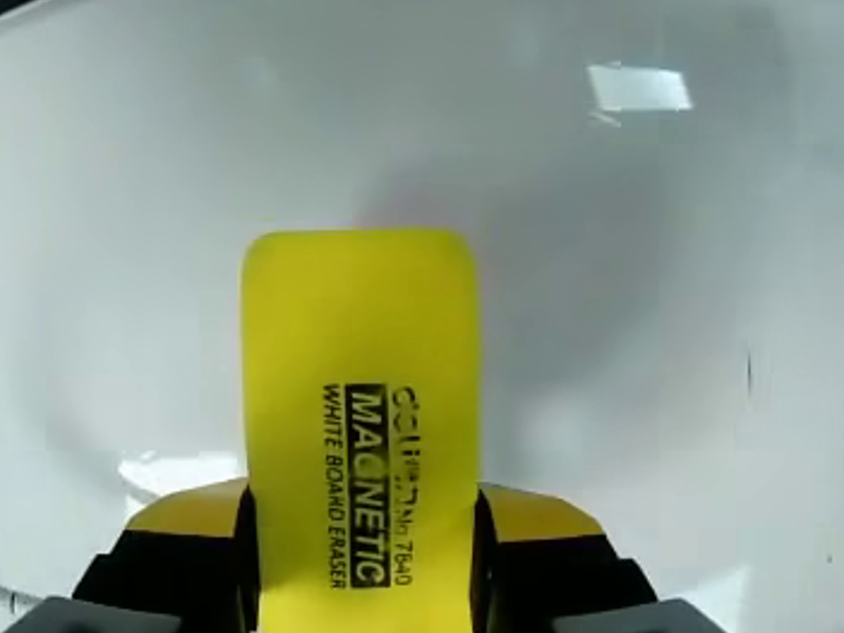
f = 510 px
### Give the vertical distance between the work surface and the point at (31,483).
0.000 metres

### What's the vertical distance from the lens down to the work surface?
0.177 metres

